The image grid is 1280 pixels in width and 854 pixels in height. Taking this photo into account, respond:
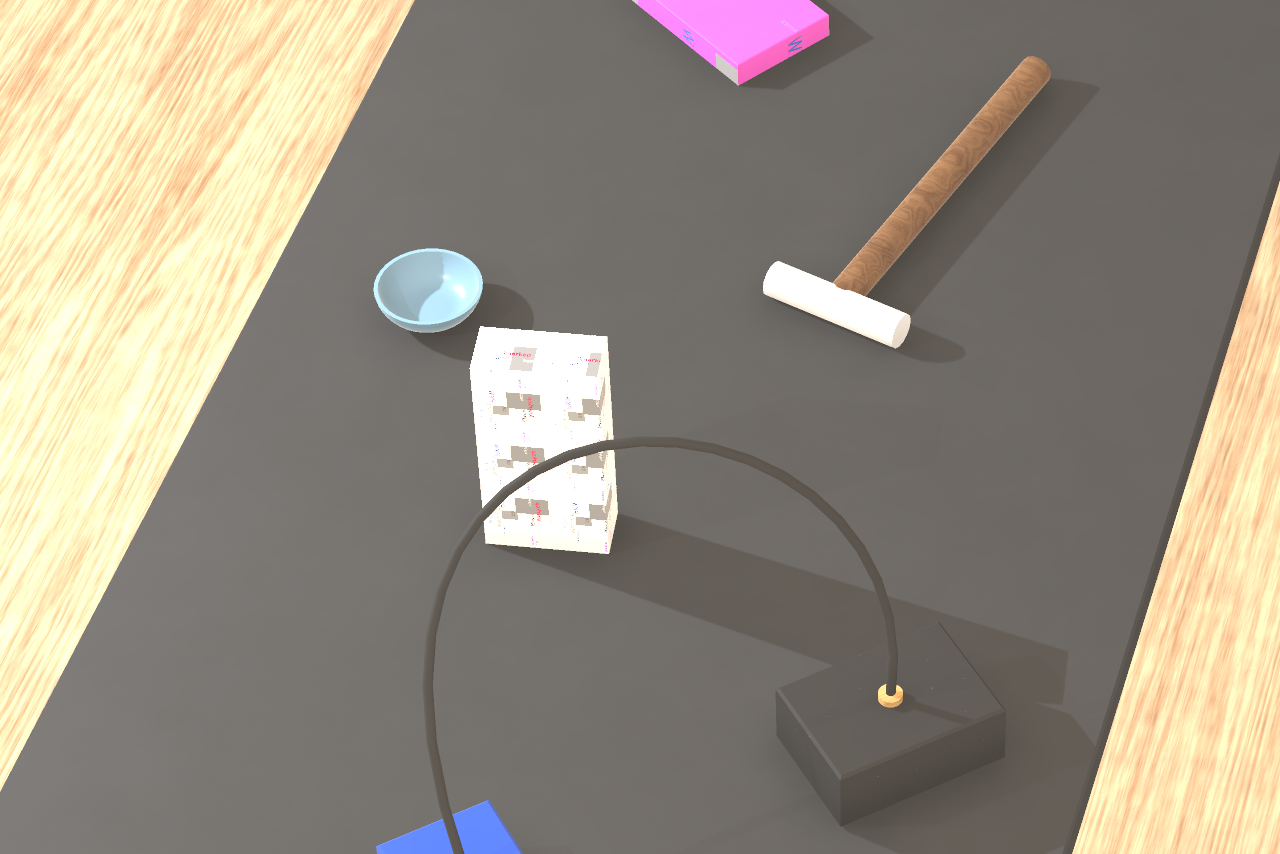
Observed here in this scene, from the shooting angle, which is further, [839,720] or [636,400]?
[636,400]

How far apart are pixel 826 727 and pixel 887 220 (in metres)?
0.520

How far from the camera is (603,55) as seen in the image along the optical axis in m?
3.490

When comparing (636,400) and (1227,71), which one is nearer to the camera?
(636,400)

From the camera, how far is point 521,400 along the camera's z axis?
3.022 m

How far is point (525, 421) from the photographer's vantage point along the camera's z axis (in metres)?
3.036

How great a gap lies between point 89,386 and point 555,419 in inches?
62.17

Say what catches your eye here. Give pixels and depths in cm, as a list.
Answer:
- box (538,422): 303.5 cm

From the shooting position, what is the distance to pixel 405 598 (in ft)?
10.168

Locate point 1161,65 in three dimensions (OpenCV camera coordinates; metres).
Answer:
(0.404, -0.280, 3.458)

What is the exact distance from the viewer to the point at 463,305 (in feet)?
10.800

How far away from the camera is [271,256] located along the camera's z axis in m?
4.651

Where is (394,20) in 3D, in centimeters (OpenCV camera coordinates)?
(-27.0, -44.7, 490.6)

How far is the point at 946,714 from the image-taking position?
115.75 inches

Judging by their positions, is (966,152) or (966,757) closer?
(966,757)

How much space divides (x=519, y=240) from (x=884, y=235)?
27.5 cm

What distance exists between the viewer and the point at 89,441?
4473 millimetres

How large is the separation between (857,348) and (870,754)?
1.415ft
